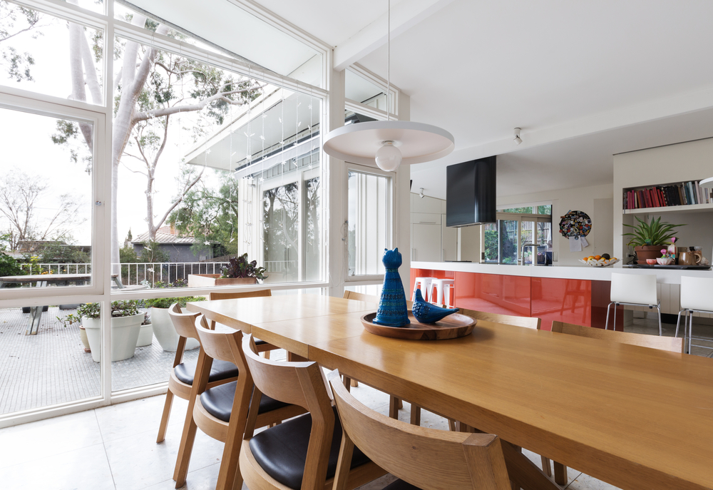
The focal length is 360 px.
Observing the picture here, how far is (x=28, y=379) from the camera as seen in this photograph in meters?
2.25

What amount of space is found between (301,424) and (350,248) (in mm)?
2685

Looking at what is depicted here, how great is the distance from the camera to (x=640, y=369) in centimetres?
99

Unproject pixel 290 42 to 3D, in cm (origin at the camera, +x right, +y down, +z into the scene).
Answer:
(-63, -193, 345)

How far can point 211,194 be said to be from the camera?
2.97 meters

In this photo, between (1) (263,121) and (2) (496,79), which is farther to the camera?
(2) (496,79)

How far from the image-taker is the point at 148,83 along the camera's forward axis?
270 cm

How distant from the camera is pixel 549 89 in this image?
4043 mm

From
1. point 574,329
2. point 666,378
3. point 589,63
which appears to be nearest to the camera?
point 666,378

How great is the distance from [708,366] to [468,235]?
8.95 meters

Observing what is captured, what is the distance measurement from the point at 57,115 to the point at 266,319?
2.01 meters

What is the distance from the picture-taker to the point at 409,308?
6.99 feet

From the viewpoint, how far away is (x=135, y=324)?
8.70 ft

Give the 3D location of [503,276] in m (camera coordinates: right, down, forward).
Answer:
(1.92, 0.41, 4.73)

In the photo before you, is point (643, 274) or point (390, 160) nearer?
point (390, 160)

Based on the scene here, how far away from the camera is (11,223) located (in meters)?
2.19

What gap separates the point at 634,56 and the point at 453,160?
300 cm

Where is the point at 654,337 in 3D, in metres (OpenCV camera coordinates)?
(1.07, 0.33, 1.30)

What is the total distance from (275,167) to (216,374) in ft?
6.95

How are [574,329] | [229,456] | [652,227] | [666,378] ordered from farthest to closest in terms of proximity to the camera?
[652,227] → [574,329] → [229,456] → [666,378]

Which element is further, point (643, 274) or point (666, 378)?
point (643, 274)

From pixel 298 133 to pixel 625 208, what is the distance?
4947mm

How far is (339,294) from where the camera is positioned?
3740 mm
